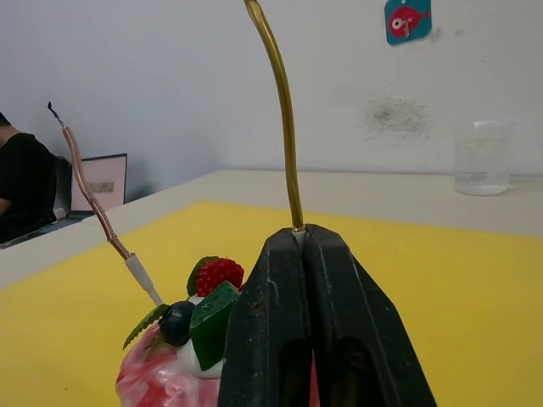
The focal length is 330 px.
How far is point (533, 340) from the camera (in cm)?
18.8
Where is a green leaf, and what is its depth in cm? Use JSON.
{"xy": [157, 313], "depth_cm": 12.3}
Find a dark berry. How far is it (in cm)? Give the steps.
Location: (174, 322)
Edge pixels: (172, 344), (178, 302)
Size in the image = sqrt((178 - 172)^2 + (344 - 302)^2) = 42 px
True size ≈ 1.4 cm
Distance = focal length * true size / size in the image = 330 * 1.4 / 42 = 11.0 cm
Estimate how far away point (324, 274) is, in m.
0.07
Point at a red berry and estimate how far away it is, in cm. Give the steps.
Location: (215, 271)
Edge pixels: (196, 281), (242, 270)
Size in the image = sqrt((242 - 196)^2 + (281 - 270)^2) = 47 px
True size ≈ 1.9 cm
Distance = focal length * true size / size in the image = 330 * 1.9 / 47 = 13.3 cm
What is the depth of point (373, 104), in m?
0.62
